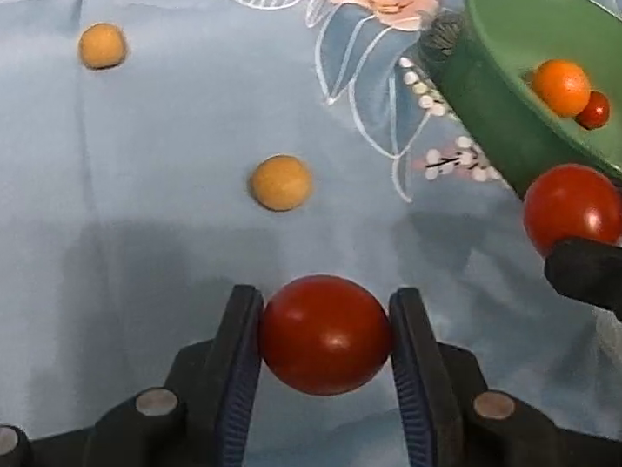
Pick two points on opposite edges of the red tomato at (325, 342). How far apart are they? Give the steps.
Real span ~ 2.6 cm
Endpoints: (325, 275), (325, 395)
Span in pixels = 395 - 275 = 120 px
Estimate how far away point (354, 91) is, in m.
0.306
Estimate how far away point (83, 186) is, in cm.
22.3
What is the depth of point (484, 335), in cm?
22.3
